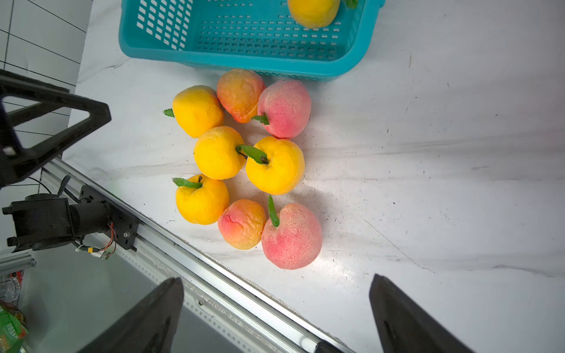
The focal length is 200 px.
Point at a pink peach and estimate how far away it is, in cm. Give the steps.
Location: (242, 219)
Opposite edges: (229, 206), (259, 241)
Apparent span = sqrt((259 - 229)**2 + (241 - 206)**2) = 46 px
Physical span ~ 6.3 cm
Distance = focal length * physical span / apparent span = 200 * 6.3 / 46 = 27.4 cm
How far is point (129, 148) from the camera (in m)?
0.436
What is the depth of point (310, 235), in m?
0.237
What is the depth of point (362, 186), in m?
0.275
